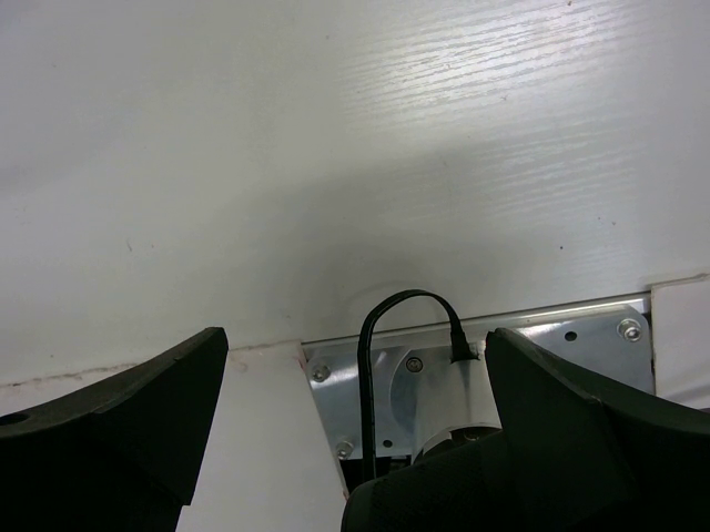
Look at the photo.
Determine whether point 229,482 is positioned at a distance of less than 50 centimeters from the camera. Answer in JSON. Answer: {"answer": true}
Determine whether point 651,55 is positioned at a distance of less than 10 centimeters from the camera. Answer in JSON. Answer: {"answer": false}
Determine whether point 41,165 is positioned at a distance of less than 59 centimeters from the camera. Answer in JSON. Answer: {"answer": true}
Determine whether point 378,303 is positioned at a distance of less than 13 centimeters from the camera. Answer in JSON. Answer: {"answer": false}
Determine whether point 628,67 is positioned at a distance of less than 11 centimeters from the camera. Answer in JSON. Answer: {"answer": false}
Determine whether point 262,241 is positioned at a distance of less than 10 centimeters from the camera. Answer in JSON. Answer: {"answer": false}
